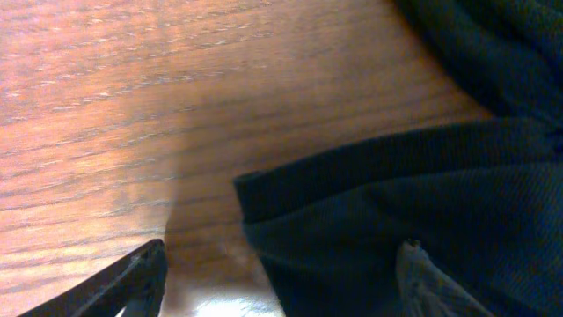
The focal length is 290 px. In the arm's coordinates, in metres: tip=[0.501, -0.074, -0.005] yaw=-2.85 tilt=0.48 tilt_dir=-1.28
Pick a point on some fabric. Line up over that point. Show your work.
Fabric: at (454, 186)
Going straight down, the gripper lands at: (278, 262)
Error right in the picture ≈ 0.056 m
Error up in the picture ≈ 0.025 m
Picture right, in the arm's axes = (cos(yaw), sin(yaw)) = (cos(-2.85), sin(-2.85)) = (-0.958, -0.287)
Picture up, in the arm's axes = (-sin(yaw), cos(yaw)) = (0.287, -0.958)
Move = error right × picture right + error up × picture up = 0.056 × (-0.958, -0.287) + 0.025 × (0.287, -0.958) = (-0.046, -0.040) m
Target = tip + move = (0.501, -0.074) + (-0.046, -0.040) = (0.455, -0.114) m
Distance to move = √((-0.046)² + (-0.040)²) = 0.061 m
Lined up already (within 0.02 m)? 0.061 ≥ 0.02, so no
